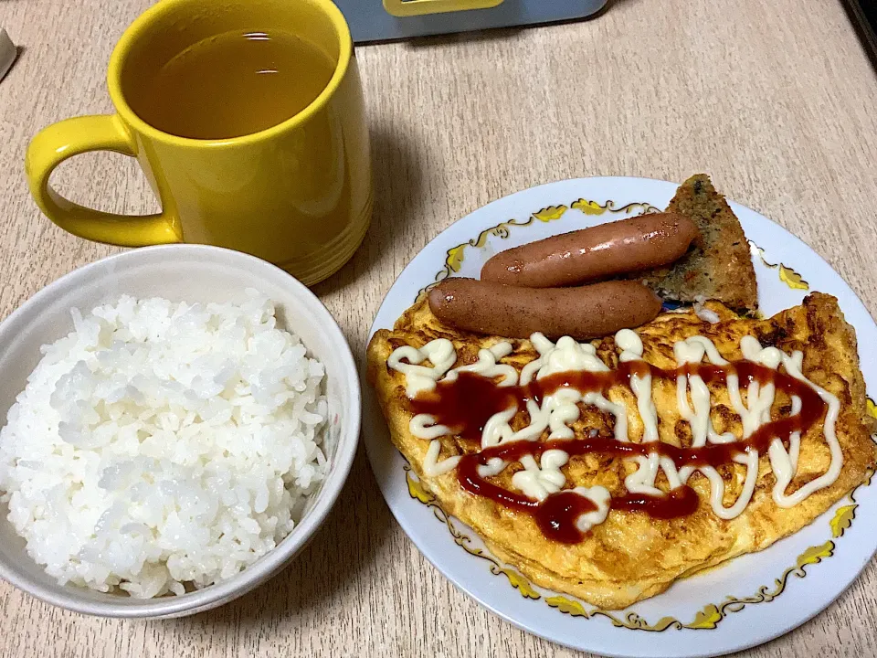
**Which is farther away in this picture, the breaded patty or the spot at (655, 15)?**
The spot at (655, 15), by depth.

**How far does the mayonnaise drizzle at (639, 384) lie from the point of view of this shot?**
Roughly 0.377 m.

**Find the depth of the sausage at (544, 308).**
Its depth is about 0.395 m.

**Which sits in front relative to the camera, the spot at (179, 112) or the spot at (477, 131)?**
The spot at (179, 112) is in front.

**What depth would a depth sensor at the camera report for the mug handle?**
Roughly 0.370 m.

